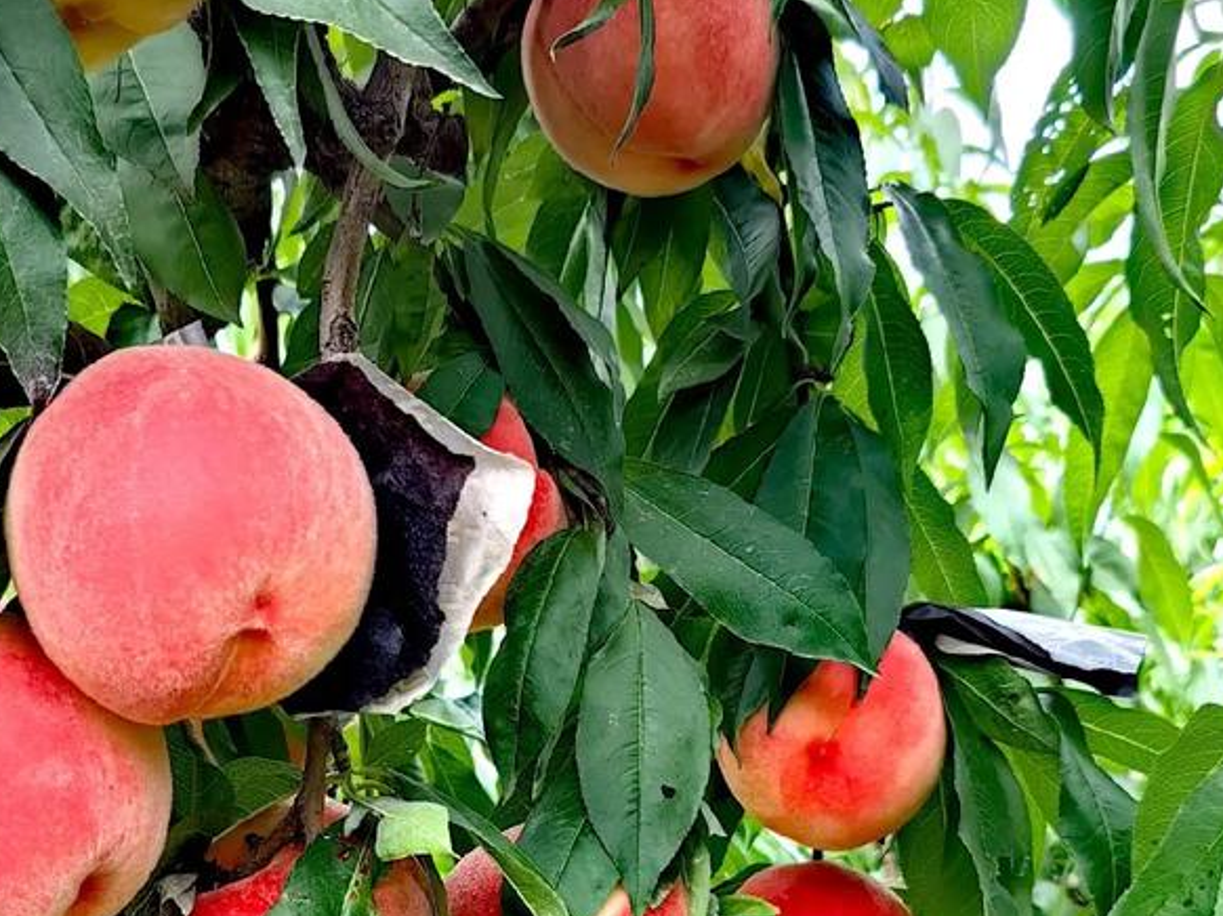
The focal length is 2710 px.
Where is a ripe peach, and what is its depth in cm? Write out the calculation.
Location: (188, 534)
Opposite edges: (95, 366), (280, 698)
Size in the image = √((280 − 95)² + (698 − 366)²) = 380 px
Real size ≈ 8.2 cm
Depth = focal length × real size ÷ size in the image = 2710 × 8.2 ÷ 380 = 58.5 cm
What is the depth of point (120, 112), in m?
0.627
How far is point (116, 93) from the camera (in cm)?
62.8
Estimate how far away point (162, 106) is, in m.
0.630
